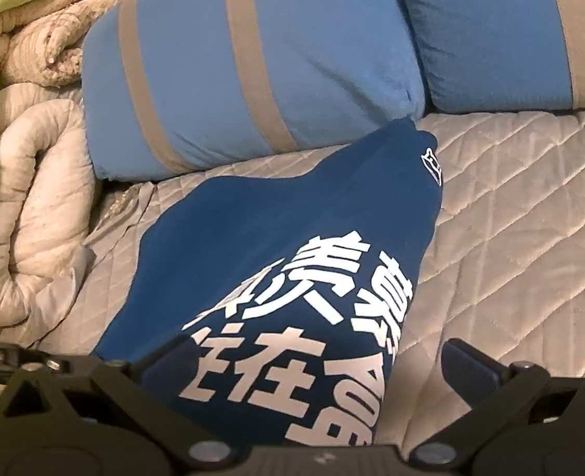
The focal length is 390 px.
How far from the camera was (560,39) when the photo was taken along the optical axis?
261 millimetres

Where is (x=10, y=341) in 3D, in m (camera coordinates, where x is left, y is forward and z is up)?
(0.469, 0.494, -0.164)

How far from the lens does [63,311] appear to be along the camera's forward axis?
45.5cm

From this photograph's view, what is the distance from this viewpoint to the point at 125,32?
0.494 metres

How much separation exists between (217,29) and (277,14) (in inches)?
3.38

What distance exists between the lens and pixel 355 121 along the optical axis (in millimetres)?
424

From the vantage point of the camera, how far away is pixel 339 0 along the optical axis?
1.191 ft

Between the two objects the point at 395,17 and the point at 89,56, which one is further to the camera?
the point at 89,56

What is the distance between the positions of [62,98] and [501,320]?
772 millimetres

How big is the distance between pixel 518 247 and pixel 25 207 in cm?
67.5

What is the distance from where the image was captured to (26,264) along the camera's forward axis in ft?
1.747

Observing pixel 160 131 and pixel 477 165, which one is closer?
pixel 477 165

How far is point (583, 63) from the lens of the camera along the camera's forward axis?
10.19 inches

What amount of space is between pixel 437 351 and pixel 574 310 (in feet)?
0.287

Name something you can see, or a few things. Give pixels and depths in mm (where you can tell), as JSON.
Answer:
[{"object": "cream quilted comforter", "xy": [34, 167], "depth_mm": 552}, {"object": "bed cover", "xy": [584, 234], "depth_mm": 211}, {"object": "shirt", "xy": [273, 229]}]

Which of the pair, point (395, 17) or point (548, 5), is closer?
point (548, 5)

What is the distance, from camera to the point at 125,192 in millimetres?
629

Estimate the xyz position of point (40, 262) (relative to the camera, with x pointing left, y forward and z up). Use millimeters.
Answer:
(418, 539, -37)
